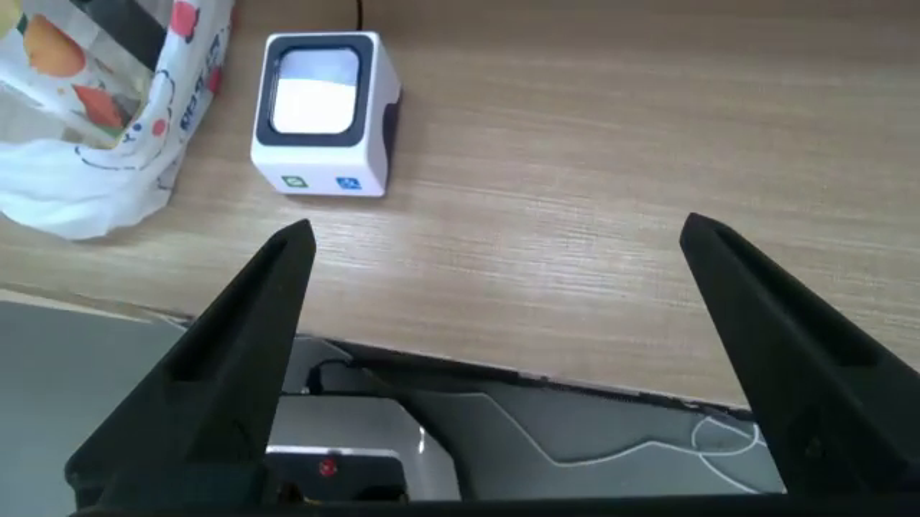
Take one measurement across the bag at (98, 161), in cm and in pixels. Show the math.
Physical size: about 21.4 cm
Edges: (22, 223), (222, 61)
Size in the image = sqrt((222 - 22)^2 + (223 - 61)^2) = 257 px
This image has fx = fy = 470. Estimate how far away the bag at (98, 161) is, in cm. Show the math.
Depth = focal length * physical size / size in the image = 470 * 21.4 / 257 = 39.1 cm
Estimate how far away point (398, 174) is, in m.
0.392
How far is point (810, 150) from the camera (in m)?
0.371
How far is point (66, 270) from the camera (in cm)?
39.2
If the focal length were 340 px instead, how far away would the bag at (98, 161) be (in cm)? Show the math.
Depth = focal length * physical size / size in the image = 340 * 21.4 / 257 = 28.3 cm
